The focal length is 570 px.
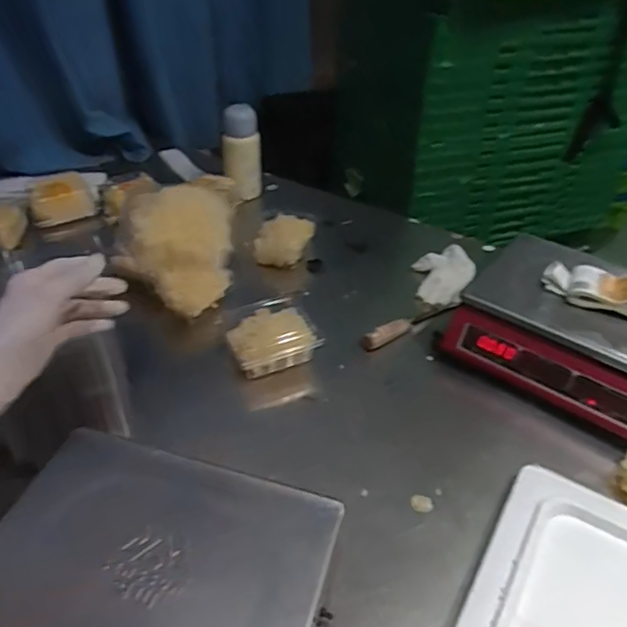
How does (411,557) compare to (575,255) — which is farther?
(575,255)

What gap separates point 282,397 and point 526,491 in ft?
1.108

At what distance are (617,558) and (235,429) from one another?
0.468 meters

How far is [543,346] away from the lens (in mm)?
756

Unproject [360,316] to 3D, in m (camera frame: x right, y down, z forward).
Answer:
(0.077, 0.006, 0.942)

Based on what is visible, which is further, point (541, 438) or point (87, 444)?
point (541, 438)

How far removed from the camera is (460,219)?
1251mm

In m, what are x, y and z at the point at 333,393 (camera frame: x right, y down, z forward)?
(0.028, 0.112, 0.804)

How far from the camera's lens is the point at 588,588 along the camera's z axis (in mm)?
564

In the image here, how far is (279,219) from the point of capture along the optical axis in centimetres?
106.3

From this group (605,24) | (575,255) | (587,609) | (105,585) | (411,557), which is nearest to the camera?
(105,585)

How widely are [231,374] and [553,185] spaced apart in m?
0.891

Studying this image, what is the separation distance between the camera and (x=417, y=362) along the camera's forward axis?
0.849 meters

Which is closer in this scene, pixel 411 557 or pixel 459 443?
pixel 411 557

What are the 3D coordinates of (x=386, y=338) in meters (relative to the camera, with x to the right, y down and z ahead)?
(0.111, 0.037, 0.873)

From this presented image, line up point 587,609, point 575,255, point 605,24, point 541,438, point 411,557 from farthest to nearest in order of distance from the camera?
1. point 605,24
2. point 575,255
3. point 541,438
4. point 411,557
5. point 587,609

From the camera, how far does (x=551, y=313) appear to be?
2.621 feet

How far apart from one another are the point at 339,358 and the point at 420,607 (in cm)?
36.8

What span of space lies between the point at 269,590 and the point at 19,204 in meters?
0.946

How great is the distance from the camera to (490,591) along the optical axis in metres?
0.558

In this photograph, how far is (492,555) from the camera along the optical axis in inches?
23.15

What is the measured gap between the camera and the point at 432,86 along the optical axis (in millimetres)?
1029

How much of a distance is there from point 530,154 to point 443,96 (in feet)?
0.938
